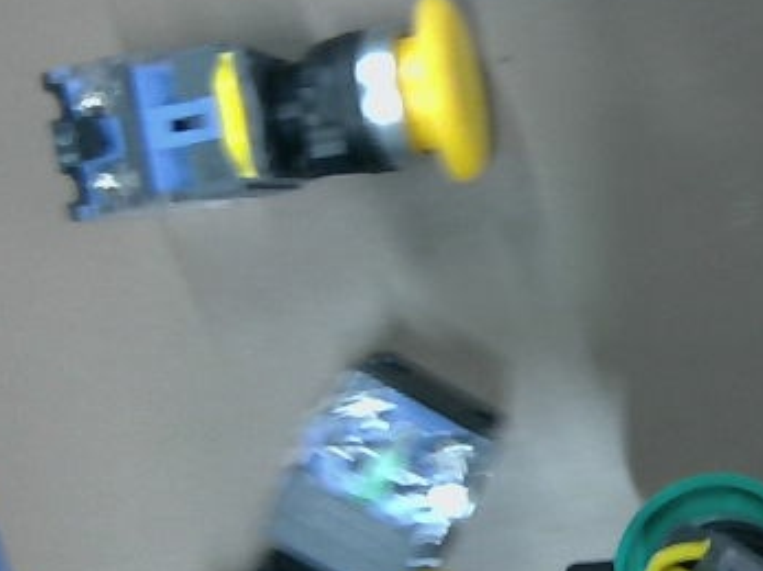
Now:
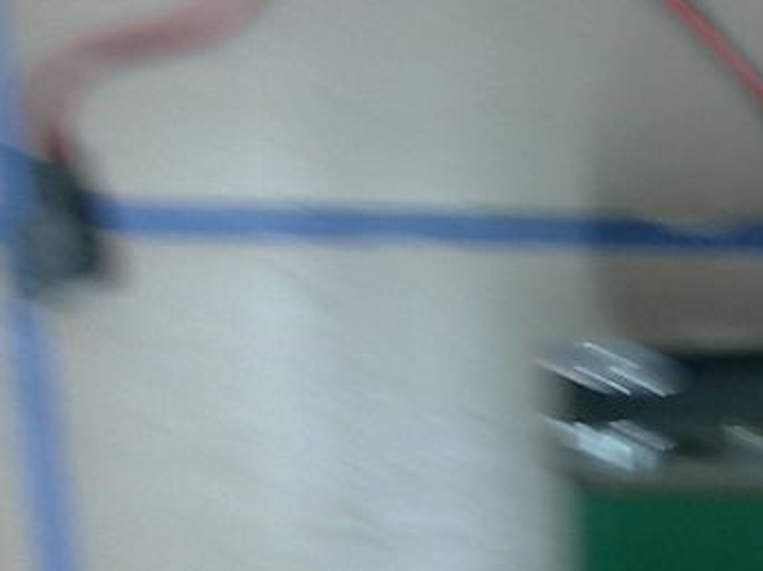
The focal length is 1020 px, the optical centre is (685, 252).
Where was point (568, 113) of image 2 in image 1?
out of view
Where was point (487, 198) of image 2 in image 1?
out of view
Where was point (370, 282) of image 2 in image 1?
out of view
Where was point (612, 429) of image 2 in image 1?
out of view
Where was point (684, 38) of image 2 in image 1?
out of view
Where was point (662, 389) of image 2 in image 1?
out of view
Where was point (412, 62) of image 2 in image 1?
out of view
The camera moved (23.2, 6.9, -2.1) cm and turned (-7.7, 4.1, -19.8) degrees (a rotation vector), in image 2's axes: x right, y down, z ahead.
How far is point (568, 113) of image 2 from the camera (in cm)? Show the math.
Match in image 1: out of view, so can't triangulate
Estimated depth ~ 28.4 cm
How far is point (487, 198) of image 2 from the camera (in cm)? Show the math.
Match in image 1: out of view, so can't triangulate
Estimated depth ~ 28.7 cm
